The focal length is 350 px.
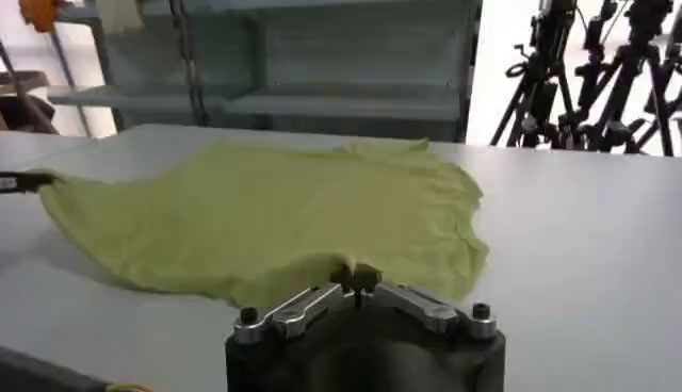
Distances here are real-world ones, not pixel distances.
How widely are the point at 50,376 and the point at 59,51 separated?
9.283ft

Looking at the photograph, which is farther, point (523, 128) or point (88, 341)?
point (523, 128)

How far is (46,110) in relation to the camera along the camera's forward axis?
2.30 metres

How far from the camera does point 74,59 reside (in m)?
2.27

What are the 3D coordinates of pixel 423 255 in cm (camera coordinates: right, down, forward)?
(8.2, 5.4, 36.9)

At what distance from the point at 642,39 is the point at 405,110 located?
0.75 m

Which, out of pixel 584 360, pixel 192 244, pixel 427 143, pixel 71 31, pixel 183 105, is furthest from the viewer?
pixel 71 31

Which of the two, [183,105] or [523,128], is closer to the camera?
[523,128]

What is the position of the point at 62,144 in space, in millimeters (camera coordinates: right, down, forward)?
(-631, -130, 779)

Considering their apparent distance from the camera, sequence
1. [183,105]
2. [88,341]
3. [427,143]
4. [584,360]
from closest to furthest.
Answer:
[584,360] < [88,341] < [427,143] < [183,105]

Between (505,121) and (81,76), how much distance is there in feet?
8.57

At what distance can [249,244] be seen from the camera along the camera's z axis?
40.6 cm

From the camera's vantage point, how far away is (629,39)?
1102 millimetres

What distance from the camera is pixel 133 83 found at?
6.064ft

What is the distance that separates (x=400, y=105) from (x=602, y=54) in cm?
63.7

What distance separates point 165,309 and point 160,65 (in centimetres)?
185.3

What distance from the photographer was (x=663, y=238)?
0.39 m

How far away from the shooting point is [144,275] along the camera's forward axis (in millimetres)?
357

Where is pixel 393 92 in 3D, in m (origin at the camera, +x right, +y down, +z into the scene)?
(0.191, -0.436, 1.393)

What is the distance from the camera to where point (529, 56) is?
1.19 meters

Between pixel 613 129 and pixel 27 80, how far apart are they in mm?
3105

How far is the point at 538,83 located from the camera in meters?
1.15

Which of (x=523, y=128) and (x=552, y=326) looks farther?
(x=523, y=128)
